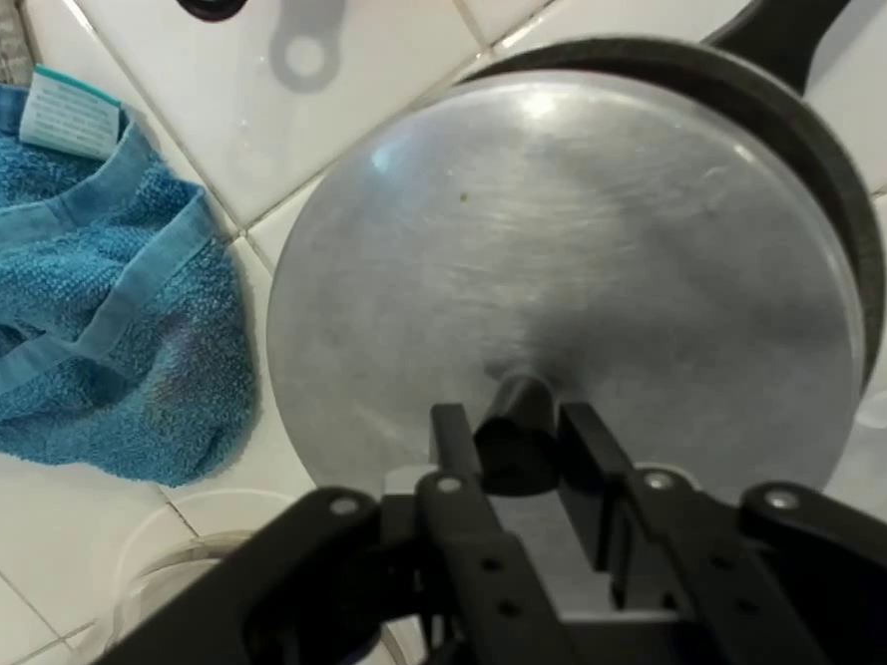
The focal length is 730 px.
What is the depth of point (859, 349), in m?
0.158
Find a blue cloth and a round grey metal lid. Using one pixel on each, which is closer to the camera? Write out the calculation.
Blue cloth: at (54, 257), depth ≈ 25.3 cm
Round grey metal lid: at (564, 232), depth ≈ 16.3 cm
Comparison: 16.3 < 25.3
Answer: round grey metal lid
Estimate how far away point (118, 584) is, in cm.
36.3
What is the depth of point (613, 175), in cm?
15.4
